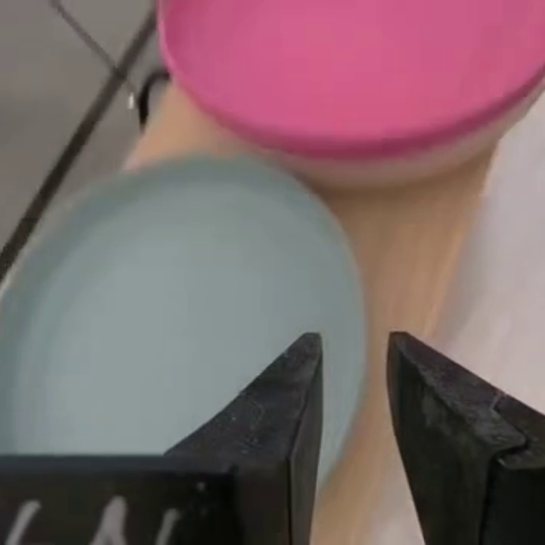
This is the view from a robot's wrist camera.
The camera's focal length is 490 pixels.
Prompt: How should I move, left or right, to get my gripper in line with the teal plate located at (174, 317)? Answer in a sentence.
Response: To bring the tool in line with the teal plate located at (174, 317), nudge it left.

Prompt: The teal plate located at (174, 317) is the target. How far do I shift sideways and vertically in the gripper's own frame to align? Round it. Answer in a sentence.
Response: To center the teal plate located at (174, 317) on the tool axis, the gripper moves 8cm left and 4cm down.

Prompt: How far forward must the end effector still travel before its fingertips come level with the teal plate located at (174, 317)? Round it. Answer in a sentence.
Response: Only counting the approach direction, the teal plate located at (174, 317) is forward of the fingertip plane by 12cm.

